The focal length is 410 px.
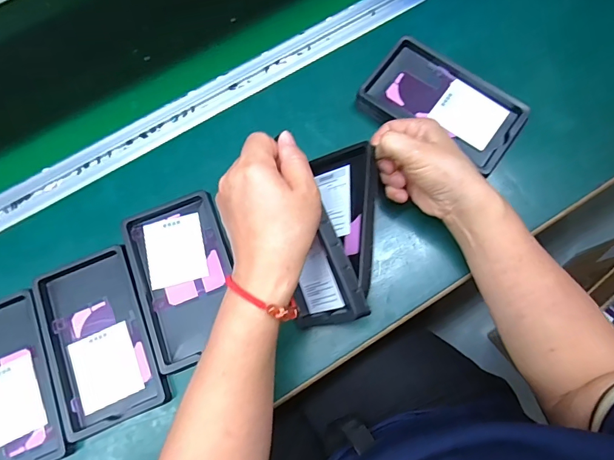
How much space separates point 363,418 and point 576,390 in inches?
9.91

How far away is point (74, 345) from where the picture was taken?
421 mm

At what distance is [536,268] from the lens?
1.103 feet

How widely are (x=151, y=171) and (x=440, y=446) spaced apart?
1.278 feet

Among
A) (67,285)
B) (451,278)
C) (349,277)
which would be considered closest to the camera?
(349,277)

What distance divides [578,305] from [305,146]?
0.991 ft

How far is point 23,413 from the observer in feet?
1.355

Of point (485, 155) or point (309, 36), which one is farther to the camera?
point (309, 36)

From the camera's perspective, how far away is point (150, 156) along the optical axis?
0.471 meters

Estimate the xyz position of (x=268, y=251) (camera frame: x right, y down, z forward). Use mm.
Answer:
(-26, 14, 288)

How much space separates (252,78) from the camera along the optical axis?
48.2 centimetres

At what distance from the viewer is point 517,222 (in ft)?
1.104

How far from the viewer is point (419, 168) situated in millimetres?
337

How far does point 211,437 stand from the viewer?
0.289 m

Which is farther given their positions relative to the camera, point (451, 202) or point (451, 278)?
point (451, 278)

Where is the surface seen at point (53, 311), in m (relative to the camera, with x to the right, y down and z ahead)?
(-0.245, 0.079, 0.429)

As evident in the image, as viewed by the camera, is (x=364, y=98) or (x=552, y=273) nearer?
(x=552, y=273)

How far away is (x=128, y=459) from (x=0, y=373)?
151 millimetres

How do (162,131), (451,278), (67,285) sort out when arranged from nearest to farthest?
(451,278)
(67,285)
(162,131)

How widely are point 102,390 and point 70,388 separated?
0.029m

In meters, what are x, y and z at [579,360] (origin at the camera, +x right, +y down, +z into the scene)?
(0.228, 0.109, 0.321)

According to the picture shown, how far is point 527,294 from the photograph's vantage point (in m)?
0.335

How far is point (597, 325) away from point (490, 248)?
10.9 cm
